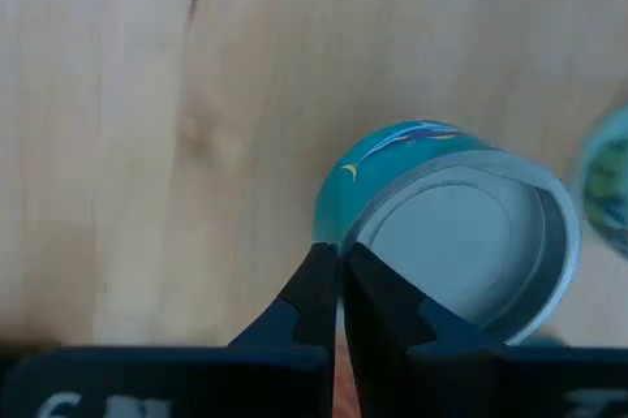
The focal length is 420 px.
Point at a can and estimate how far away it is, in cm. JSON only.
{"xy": [460, 211], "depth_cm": 12.7}
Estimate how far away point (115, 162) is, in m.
0.282
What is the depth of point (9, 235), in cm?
29.1
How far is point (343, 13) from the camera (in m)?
0.128
